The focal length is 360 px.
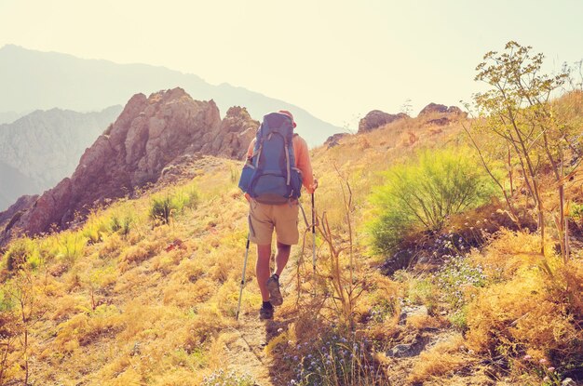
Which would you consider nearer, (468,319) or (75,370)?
(468,319)

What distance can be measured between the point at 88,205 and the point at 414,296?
27575 millimetres

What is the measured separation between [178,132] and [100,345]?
3062 cm

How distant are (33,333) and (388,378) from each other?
516cm

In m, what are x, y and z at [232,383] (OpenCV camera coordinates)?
(-0.46, 1.48, 2.75)

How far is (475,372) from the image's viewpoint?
2227 millimetres

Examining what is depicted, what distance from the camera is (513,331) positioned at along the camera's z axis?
2.23m

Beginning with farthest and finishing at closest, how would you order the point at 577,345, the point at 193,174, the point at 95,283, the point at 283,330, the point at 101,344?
the point at 193,174, the point at 95,283, the point at 101,344, the point at 283,330, the point at 577,345

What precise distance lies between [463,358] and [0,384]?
15.1 feet

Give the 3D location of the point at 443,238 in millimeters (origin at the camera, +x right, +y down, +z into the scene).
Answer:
(1790, 536, 4176)

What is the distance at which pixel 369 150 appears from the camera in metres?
13.5

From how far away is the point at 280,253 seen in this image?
3.96 m

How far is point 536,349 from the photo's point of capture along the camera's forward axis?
6.89ft

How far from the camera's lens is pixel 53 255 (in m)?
9.02

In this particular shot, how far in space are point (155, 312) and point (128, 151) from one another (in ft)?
98.2

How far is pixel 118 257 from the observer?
7.95 metres

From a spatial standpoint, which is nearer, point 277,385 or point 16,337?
point 277,385

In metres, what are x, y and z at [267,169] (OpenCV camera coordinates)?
(-0.24, -0.24, 3.63)

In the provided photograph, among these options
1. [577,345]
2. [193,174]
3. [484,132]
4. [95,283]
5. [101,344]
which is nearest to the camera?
[577,345]

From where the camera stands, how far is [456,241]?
4023 millimetres

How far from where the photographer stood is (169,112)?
33.3m

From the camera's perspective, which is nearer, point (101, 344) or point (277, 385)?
point (277, 385)

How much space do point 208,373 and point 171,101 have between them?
3465 centimetres
